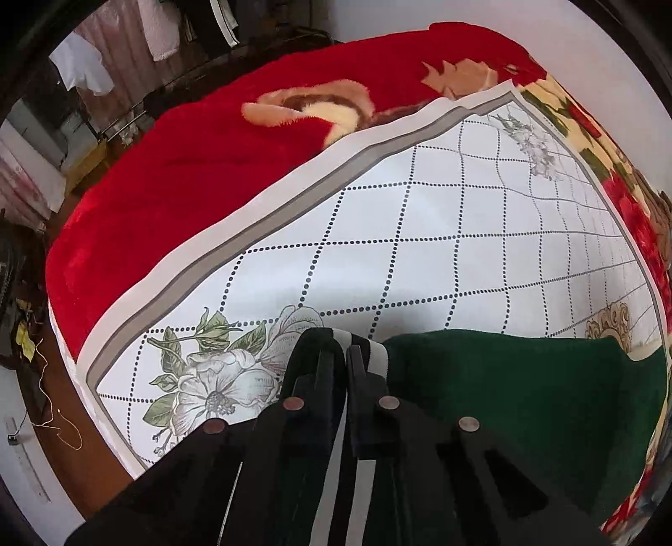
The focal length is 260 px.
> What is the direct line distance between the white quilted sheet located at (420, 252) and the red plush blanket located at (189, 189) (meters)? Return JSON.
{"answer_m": 0.22}
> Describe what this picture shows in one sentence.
A black gripper holds a dark green cloth with white stripes over a white mat with a dotted grid and flower print, which lies on a red plush blanket.
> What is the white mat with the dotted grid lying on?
A red plush blanket
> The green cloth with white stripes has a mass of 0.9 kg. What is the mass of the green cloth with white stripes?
0.9 kg
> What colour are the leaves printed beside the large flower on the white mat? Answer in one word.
Green
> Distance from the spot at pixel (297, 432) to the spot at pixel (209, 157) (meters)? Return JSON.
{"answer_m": 0.26}
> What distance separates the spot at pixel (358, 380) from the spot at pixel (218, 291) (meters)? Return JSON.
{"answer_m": 0.14}
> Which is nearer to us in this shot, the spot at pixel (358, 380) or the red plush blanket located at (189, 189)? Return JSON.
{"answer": "spot at pixel (358, 380)"}
